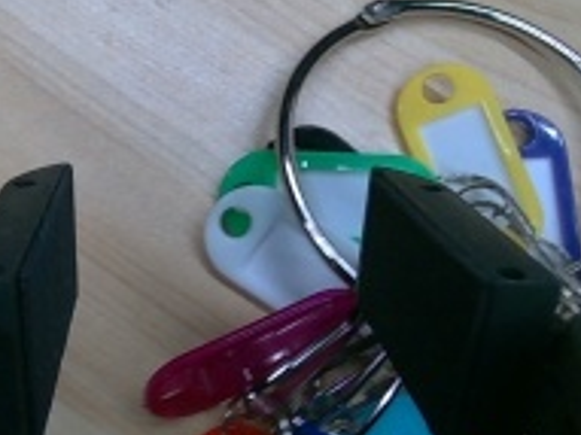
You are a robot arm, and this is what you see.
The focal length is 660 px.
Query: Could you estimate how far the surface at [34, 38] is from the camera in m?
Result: 0.142
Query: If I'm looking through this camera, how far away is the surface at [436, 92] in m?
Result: 0.163
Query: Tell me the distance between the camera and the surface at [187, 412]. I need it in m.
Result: 0.133
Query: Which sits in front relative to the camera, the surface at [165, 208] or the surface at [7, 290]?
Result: surface at [7, 290]
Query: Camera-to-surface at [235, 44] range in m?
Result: 0.156
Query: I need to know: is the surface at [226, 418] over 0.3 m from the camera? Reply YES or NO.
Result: NO
